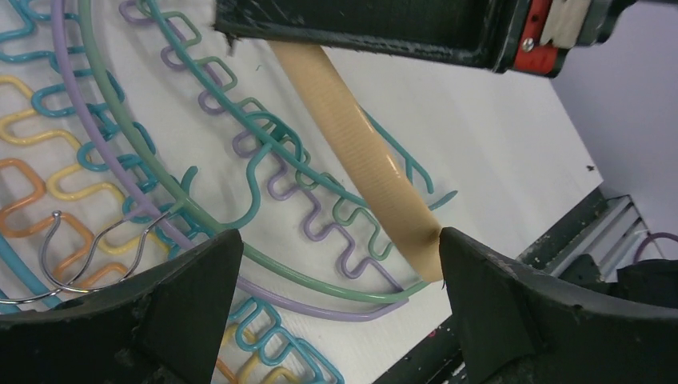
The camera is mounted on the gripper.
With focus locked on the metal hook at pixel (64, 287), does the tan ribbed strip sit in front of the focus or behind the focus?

in front of the focus

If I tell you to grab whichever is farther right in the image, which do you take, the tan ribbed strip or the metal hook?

the tan ribbed strip

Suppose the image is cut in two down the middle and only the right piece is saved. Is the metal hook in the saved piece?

no

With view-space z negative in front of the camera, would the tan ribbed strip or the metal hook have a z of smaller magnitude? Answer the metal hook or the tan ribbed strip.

the tan ribbed strip

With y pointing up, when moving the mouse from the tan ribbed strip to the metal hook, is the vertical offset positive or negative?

negative

